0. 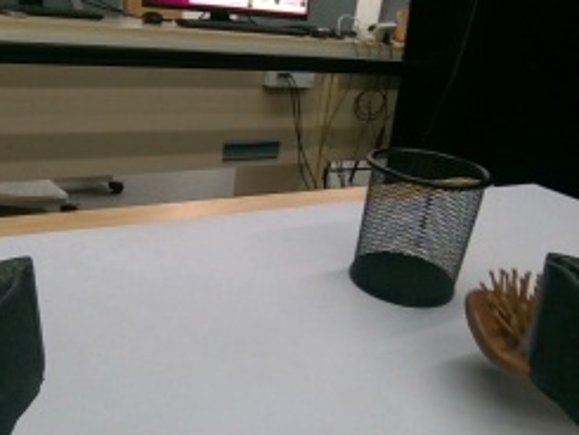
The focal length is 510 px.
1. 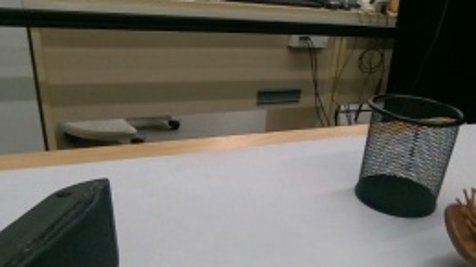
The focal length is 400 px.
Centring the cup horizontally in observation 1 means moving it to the left.
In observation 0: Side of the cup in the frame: right.
